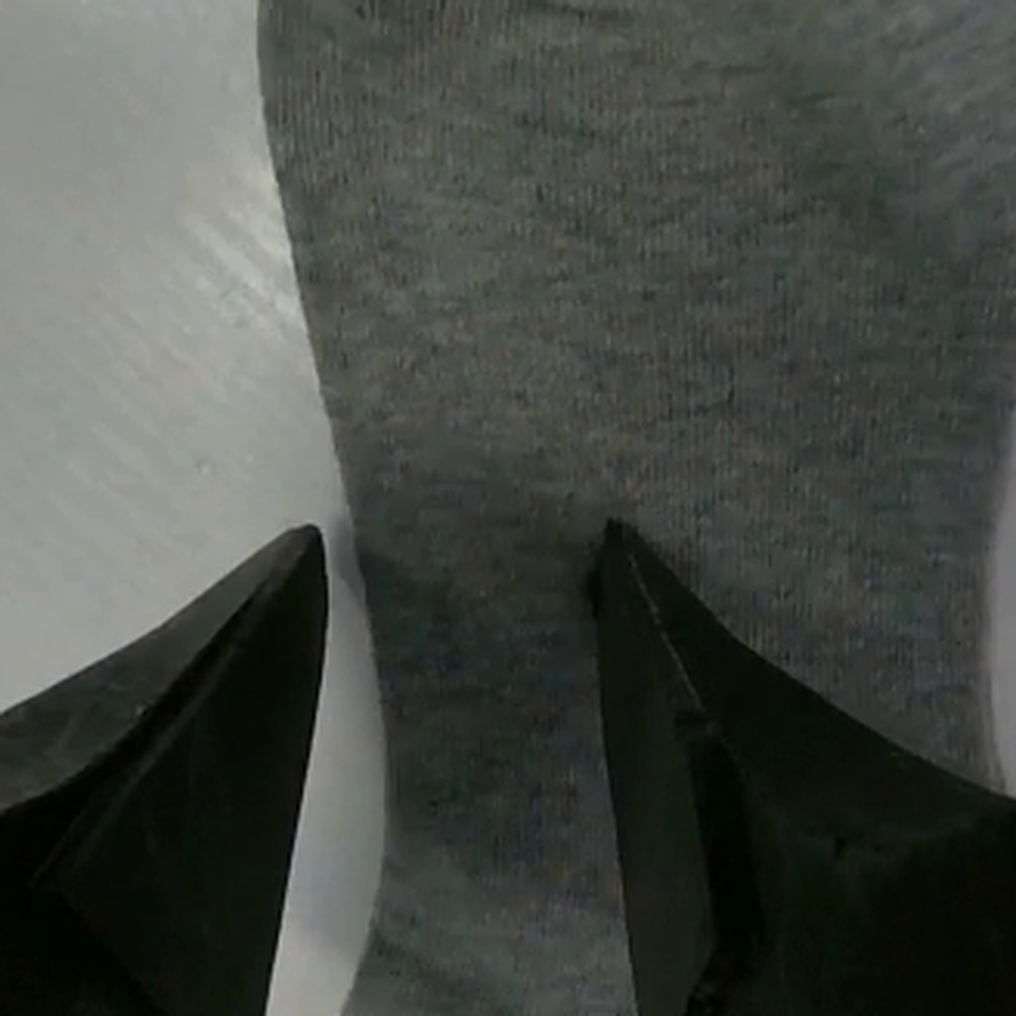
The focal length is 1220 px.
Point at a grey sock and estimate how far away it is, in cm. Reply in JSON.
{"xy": [667, 48], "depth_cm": 12.9}
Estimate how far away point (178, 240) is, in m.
0.14
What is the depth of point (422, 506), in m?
0.15
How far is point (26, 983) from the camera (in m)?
0.06
